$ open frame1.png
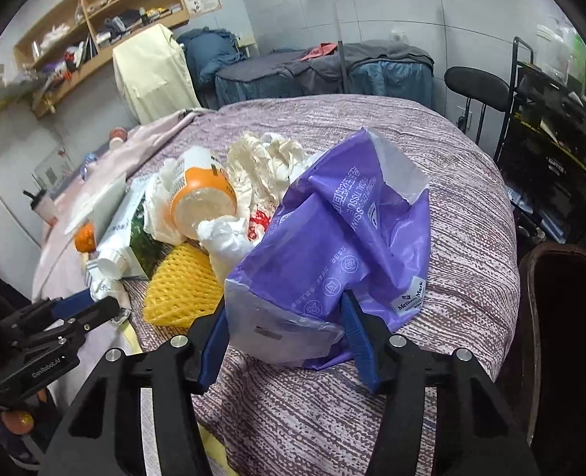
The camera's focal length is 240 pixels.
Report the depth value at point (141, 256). 17.8 centimeters
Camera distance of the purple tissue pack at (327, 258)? 10.7 centimeters
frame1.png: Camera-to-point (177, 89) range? 113.6 centimeters
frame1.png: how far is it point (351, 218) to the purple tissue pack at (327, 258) 2.2 centimeters
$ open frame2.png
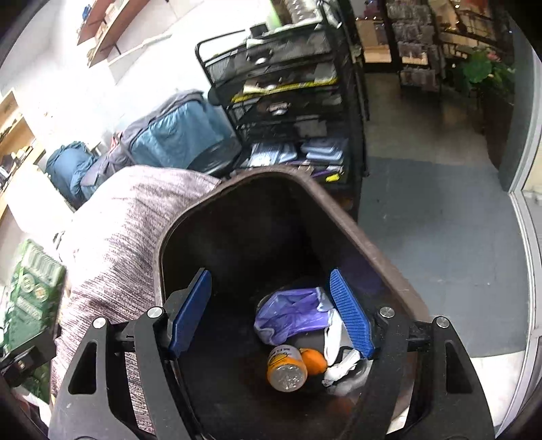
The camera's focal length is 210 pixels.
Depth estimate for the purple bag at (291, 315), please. 37.3 centimeters
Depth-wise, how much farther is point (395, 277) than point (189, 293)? 4.6 centimeters
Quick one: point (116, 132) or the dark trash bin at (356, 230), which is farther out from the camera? Point (116, 132)
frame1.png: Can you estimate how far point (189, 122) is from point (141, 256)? 58.2 centimeters
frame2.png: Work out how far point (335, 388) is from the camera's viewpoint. 27.1 centimeters
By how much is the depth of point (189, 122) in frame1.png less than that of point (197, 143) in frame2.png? 35.5 centimeters
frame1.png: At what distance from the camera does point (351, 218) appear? 10.6 centimeters
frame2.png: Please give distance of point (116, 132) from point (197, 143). 176.0 centimeters
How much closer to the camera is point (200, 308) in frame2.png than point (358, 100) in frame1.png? 20.9 centimeters
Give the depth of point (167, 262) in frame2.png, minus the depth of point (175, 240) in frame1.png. 3.3 centimeters
